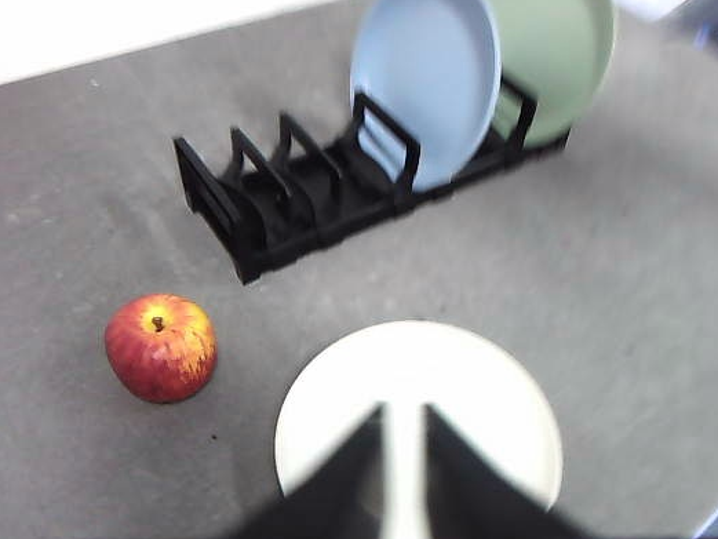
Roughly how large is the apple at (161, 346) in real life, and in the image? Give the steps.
Actual size ~ 7.9 cm
Edges: (144, 295), (179, 399)
Apparent size = sqrt((179 - 144)**2 + (399 - 295)**2) = 110 px
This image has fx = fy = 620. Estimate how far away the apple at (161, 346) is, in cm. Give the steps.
Distance = focal length * actual size / apparent size = 620 * 7.9 / 110 = 44.5 cm
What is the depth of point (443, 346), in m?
0.521
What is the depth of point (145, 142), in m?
0.666
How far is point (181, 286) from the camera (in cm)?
54.7
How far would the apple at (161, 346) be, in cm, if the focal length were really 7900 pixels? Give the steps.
Distance = focal length * actual size / apparent size = 7900 * 7.9 / 110 = 567.4 cm
